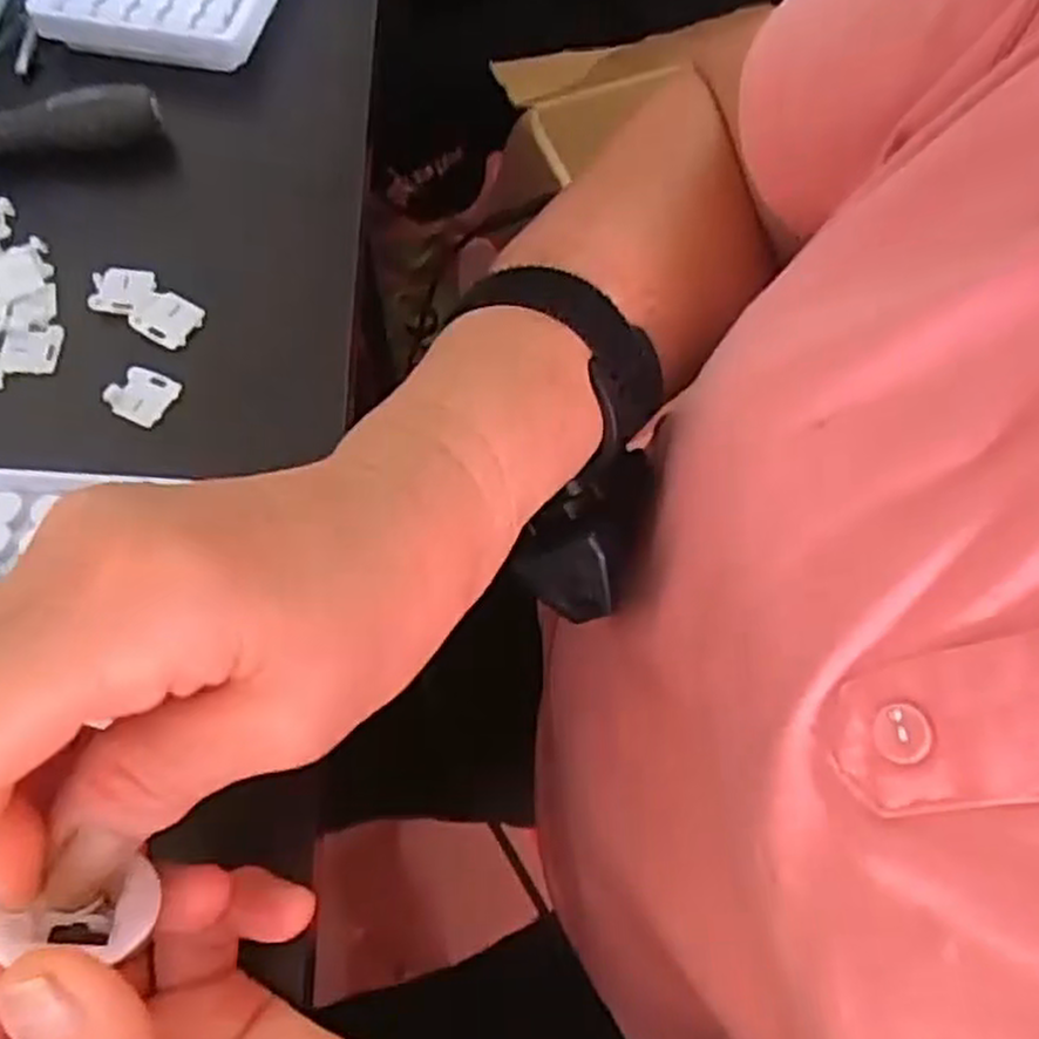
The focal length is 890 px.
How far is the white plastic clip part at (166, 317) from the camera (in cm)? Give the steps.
Opposite edges: (139, 302), (191, 335)
True size ≈ 2.3 cm
Size in pixels = sqrt((191 - 139)^2 + (335 - 302)^2) = 62 px
Distance = focal length * true size / size in pixels = 890 * 2.3 / 62 = 33.0 cm
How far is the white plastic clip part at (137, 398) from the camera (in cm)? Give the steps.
Opposite edges: (106, 387), (164, 415)
True size ≈ 2.3 cm
Size in pixels = sqrt((164 - 106)^2 + (415 - 387)^2) = 64 px
Distance = focal length * true size / size in pixels = 890 * 2.3 / 64 = 32.0 cm
